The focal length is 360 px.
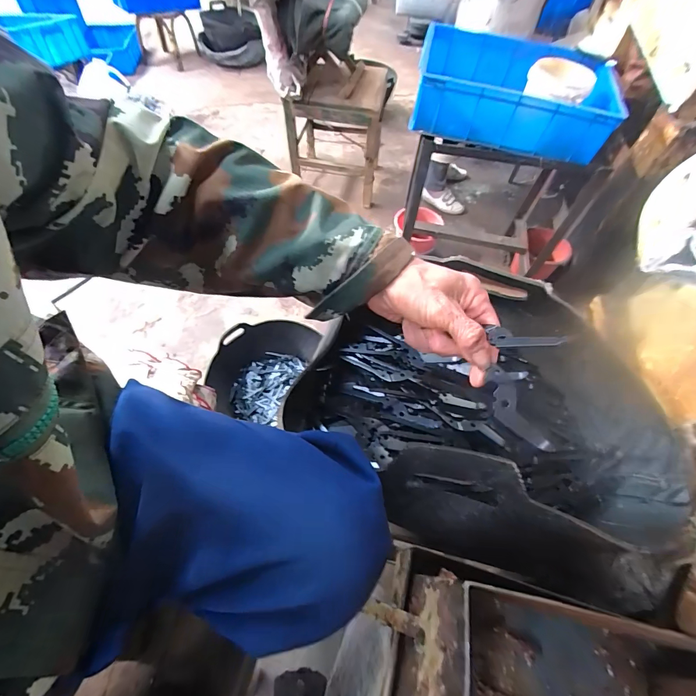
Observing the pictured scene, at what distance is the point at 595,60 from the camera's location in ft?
3.389

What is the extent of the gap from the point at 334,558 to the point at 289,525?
3.5 centimetres

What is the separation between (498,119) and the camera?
1003 mm

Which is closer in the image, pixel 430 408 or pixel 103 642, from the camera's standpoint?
pixel 103 642

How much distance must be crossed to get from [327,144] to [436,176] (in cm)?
75.9

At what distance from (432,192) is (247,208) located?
1.837 metres

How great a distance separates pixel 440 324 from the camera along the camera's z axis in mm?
291

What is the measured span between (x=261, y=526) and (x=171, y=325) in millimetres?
1431

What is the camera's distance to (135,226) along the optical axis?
0.297 meters

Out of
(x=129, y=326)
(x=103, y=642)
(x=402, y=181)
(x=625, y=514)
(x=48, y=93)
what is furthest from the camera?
(x=402, y=181)

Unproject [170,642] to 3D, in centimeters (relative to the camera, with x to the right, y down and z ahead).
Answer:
(-27.3, 45.2, 56.0)

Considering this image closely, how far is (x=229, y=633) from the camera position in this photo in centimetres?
25.4

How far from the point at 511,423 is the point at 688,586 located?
26.7cm

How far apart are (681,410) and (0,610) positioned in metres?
0.667

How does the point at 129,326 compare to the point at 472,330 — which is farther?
the point at 129,326

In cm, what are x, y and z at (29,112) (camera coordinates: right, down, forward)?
(-17.3, -12.8, 19.8)

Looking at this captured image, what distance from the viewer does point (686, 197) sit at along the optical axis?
58.0cm

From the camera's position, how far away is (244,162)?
0.303 metres

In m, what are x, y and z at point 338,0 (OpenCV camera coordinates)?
(-0.037, -1.328, 1.393)

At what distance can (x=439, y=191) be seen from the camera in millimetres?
1954

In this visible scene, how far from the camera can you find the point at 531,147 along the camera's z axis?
1042 mm

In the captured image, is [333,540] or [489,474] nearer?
[333,540]

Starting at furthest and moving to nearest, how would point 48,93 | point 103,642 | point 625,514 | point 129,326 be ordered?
point 129,326 → point 625,514 → point 103,642 → point 48,93
